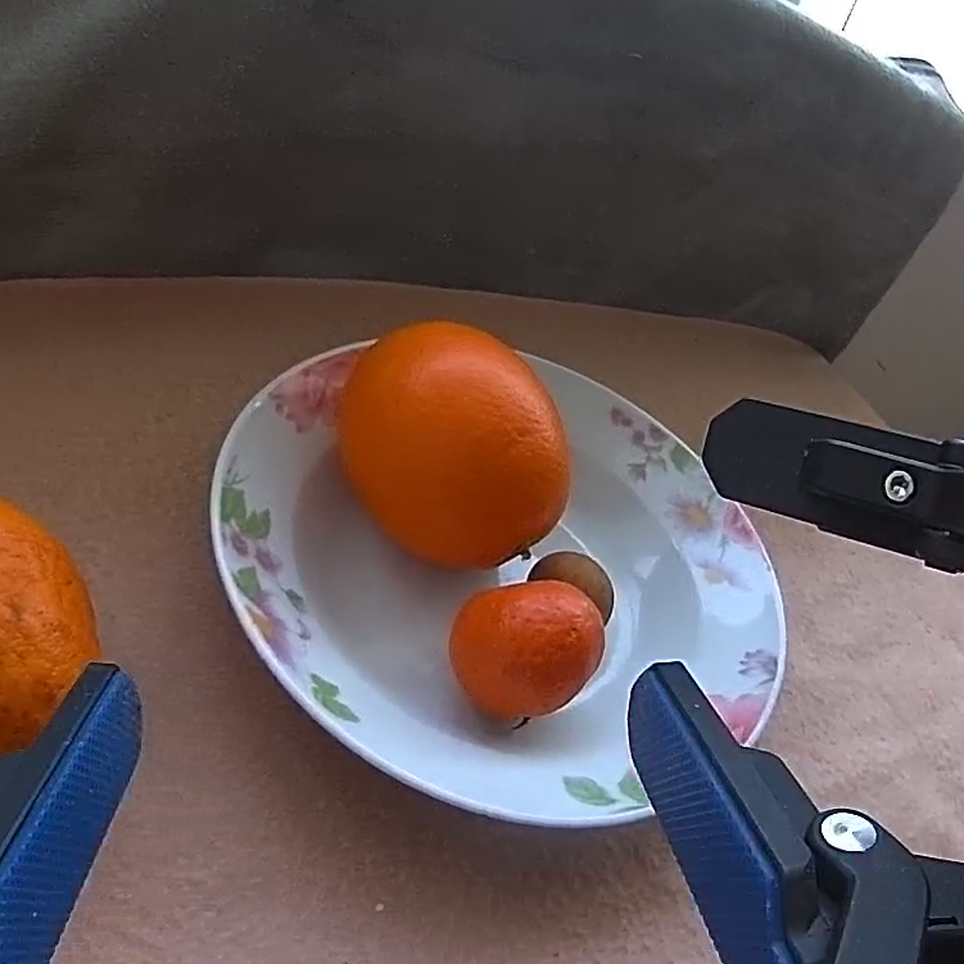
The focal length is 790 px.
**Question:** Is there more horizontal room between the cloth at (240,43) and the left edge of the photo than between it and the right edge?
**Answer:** no

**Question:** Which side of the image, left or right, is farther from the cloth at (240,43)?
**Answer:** right

